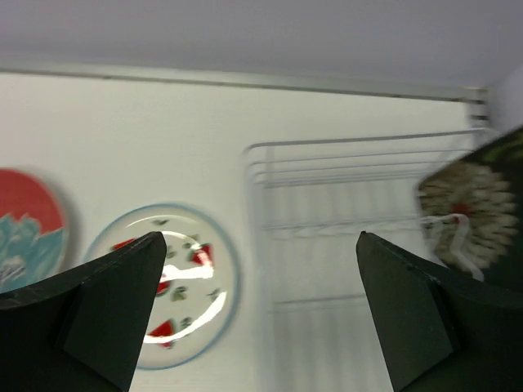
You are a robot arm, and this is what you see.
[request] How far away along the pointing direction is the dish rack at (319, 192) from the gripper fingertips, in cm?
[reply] ~22.7 centimetres
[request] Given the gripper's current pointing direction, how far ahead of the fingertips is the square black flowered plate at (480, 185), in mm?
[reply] ~160 millimetres
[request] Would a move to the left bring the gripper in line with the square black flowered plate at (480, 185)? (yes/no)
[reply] No
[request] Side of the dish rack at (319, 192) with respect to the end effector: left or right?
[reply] Right
